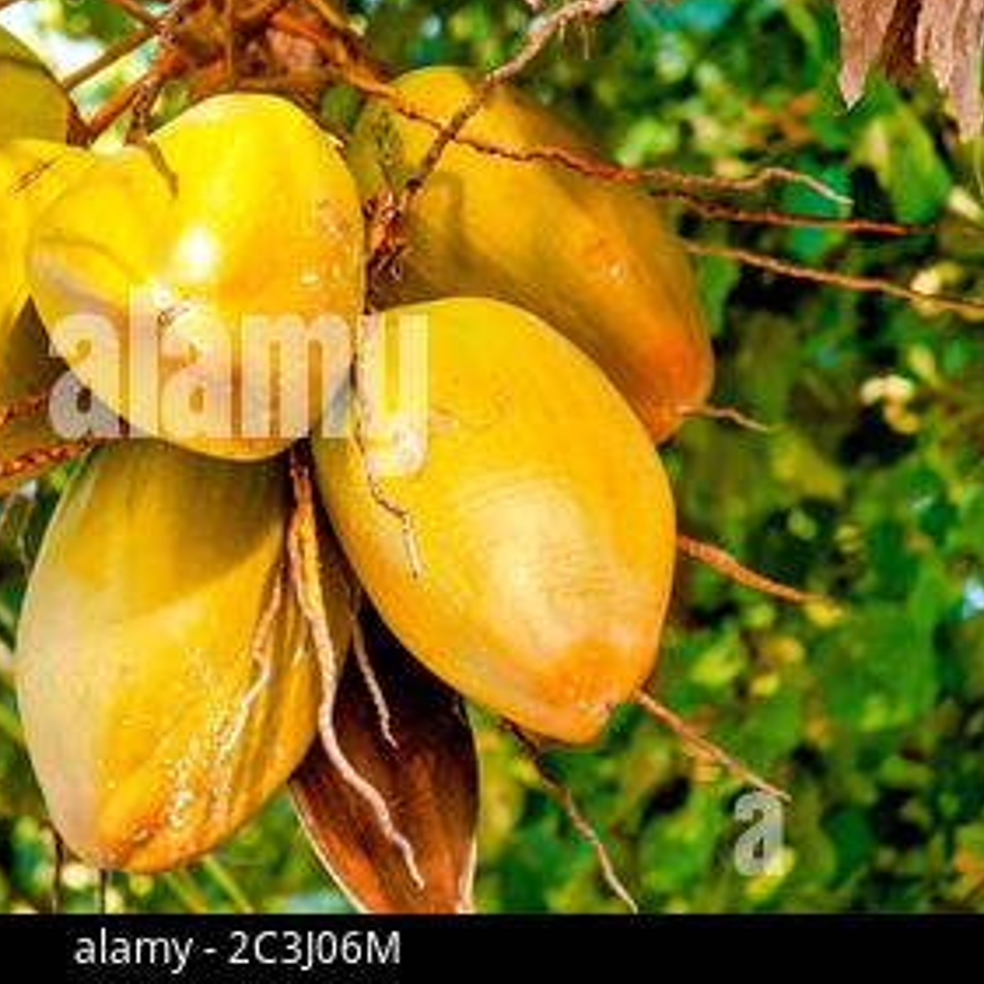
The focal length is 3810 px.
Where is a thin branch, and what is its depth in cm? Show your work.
Pixel: (607, 169)
Opposite edges: (348, 78), (901, 225)
Size in the image = √((901 - 348)² + (225 - 78)²) = 572 px
Physical size ≈ 30.3 cm
Distance = focal length · physical size / size in the image = 3810 · 30.3 / 572 = 201.8 cm
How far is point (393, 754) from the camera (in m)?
2.033
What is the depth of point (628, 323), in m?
2.044
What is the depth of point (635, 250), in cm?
204.2
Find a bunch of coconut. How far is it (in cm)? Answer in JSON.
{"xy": [208, 383], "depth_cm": 186.0}
